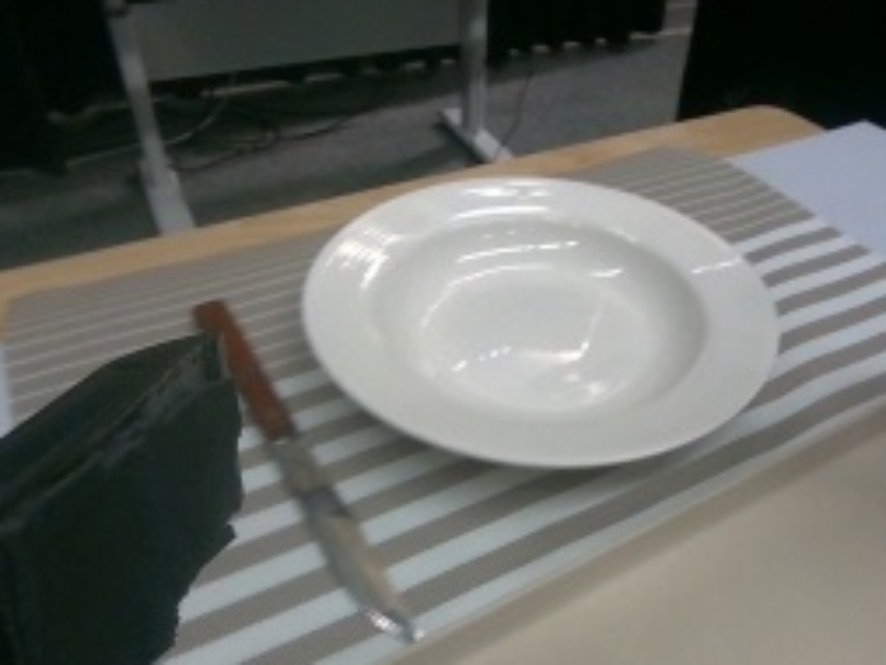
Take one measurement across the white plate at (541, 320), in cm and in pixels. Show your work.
Real span ≈ 20.6 cm
Edge pixels: (306, 322), (775, 322)
Span in pixels = 775 - 306 = 469 px
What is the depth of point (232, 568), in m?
0.267
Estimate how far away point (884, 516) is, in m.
0.301
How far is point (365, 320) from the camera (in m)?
0.335
